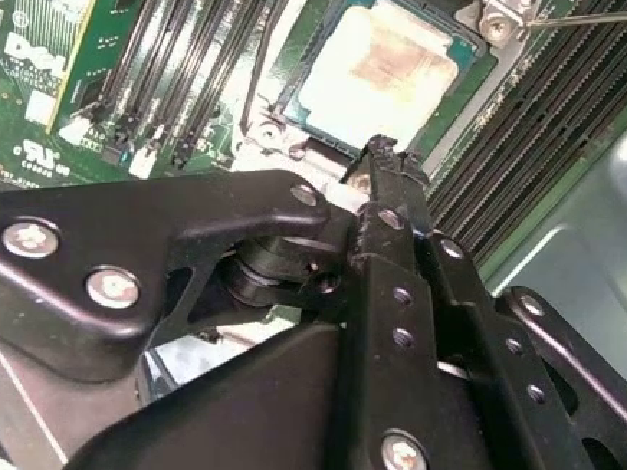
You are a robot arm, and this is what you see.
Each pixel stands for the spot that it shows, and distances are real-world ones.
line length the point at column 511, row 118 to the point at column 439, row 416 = 150 millimeters.
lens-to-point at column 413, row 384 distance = 75 millimeters.
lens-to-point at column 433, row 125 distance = 201 millimeters.
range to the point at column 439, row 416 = 72 millimeters.
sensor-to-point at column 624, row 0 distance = 174 millimeters.
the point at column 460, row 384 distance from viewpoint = 90 millimeters.
